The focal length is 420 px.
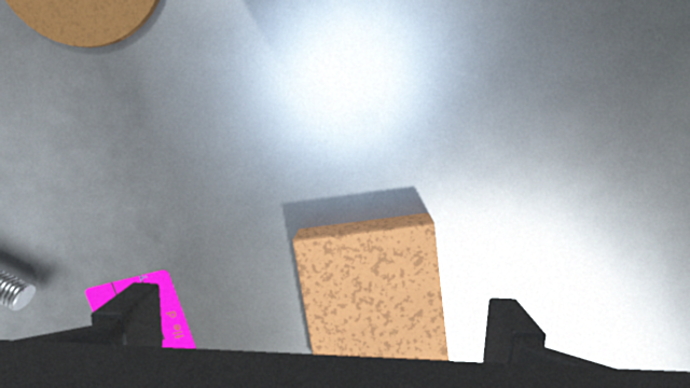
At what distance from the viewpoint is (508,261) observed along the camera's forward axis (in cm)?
23.2

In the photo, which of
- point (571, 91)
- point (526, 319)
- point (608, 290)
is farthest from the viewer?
point (608, 290)

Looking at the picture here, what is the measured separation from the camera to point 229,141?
22.7cm

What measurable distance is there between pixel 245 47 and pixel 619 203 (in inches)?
8.40

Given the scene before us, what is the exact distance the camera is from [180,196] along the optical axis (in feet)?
0.77

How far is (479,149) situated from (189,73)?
0.16 m

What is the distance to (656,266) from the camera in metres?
0.23

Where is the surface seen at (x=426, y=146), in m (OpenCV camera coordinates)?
(0.043, -0.025, 0.221)

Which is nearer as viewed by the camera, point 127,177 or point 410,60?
point 410,60

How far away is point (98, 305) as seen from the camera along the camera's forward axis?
0.25 metres

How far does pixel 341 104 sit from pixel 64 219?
0.17 metres

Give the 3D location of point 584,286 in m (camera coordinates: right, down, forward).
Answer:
(0.133, 0.051, 0.232)

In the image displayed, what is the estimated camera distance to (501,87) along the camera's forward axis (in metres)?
0.21

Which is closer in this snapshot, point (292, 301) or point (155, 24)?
point (155, 24)

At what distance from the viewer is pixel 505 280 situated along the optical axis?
0.768 ft

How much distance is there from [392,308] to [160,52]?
0.18 meters

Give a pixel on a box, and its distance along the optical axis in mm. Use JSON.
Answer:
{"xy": [373, 288], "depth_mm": 216}

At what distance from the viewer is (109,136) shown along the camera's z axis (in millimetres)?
230
